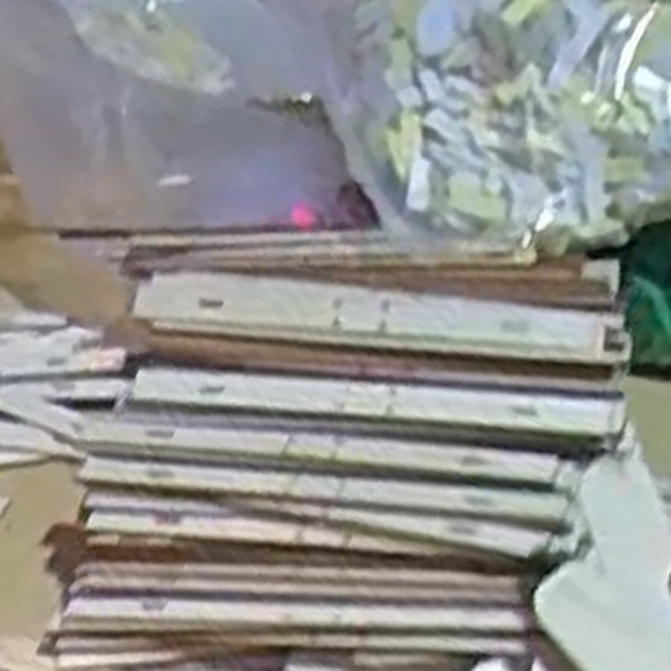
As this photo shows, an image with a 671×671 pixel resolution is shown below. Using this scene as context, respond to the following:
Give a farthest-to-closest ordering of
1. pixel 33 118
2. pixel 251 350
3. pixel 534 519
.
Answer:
1. pixel 33 118
2. pixel 251 350
3. pixel 534 519

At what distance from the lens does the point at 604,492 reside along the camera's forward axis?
0.498 metres

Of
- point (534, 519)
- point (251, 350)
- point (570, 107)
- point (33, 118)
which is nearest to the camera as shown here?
point (534, 519)

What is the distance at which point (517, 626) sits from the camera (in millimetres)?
534

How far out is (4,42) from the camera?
763 mm

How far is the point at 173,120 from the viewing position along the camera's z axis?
80.2 centimetres

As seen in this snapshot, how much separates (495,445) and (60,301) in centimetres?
33.6

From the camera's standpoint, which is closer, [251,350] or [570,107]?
[251,350]

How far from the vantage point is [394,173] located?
27.64 inches

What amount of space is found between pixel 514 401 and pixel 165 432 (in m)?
0.142

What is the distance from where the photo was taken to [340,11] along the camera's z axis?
2.664 feet

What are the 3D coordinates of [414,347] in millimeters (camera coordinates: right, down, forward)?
(33, 5, 598)

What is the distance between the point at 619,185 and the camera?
67.7cm

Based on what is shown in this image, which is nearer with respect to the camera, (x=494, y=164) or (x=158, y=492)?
(x=158, y=492)

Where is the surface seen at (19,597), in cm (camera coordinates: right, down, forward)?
(-13.8, 11.5, 62.9)

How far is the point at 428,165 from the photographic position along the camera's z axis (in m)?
0.692

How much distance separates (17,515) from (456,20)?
1.051ft

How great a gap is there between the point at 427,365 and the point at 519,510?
78mm

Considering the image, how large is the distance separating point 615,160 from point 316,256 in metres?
0.149

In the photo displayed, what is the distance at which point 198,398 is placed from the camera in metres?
0.595

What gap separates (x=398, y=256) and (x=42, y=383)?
0.633 ft

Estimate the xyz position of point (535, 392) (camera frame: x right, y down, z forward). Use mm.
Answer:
(81, 23, 573)
